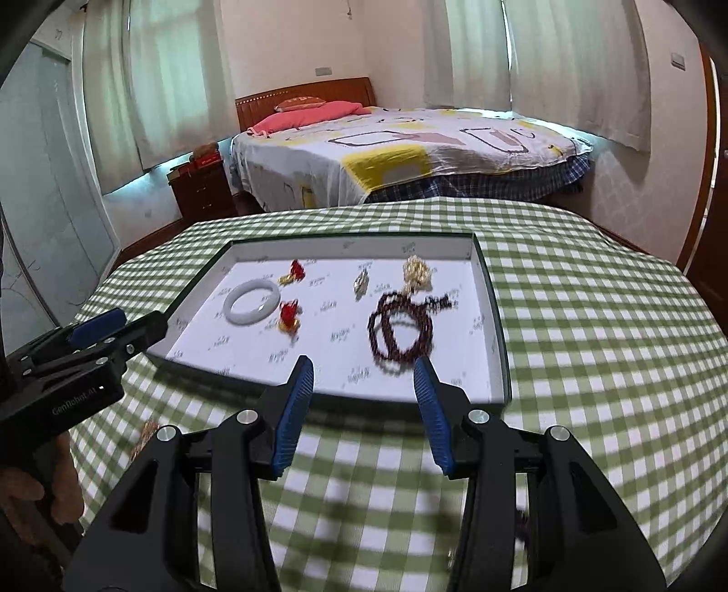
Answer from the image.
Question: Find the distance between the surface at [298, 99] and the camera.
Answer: 180cm

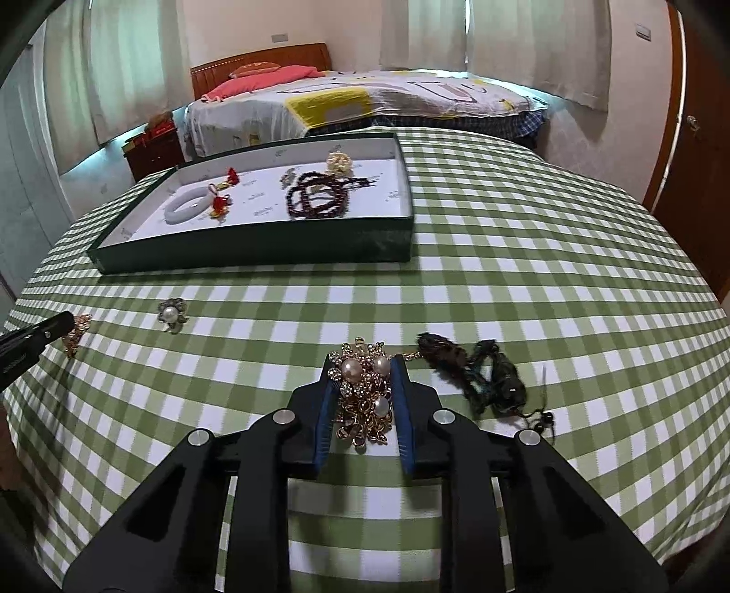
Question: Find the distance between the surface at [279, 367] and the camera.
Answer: 14cm

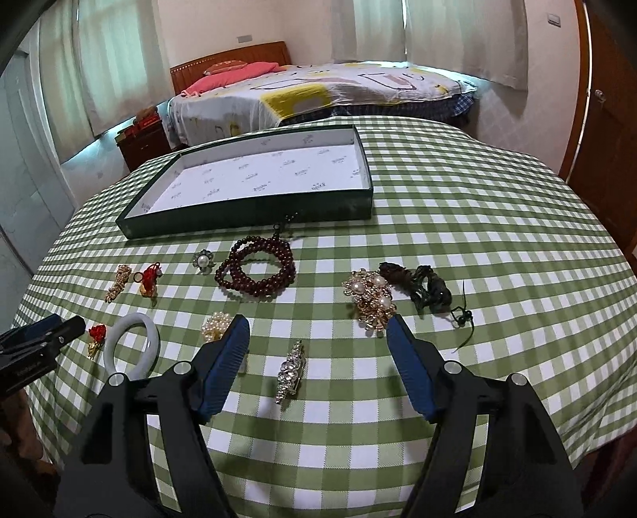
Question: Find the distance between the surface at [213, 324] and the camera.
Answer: 15cm

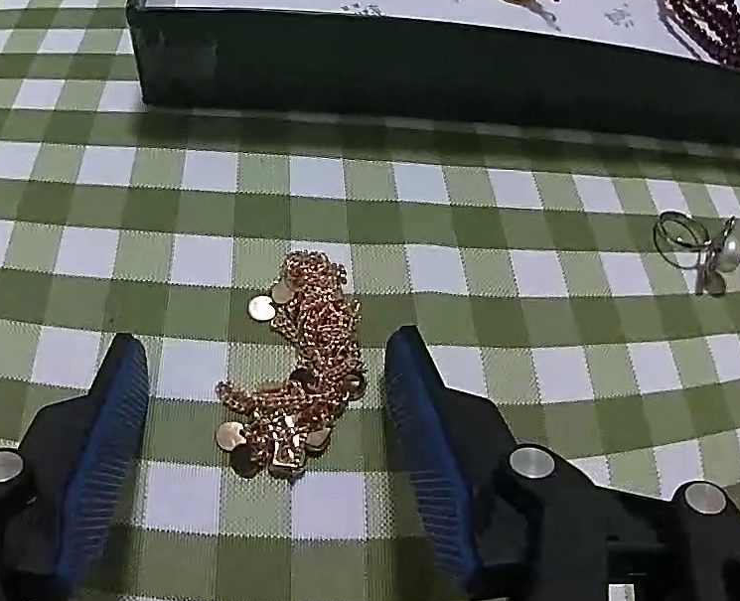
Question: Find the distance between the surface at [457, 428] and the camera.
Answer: 9cm

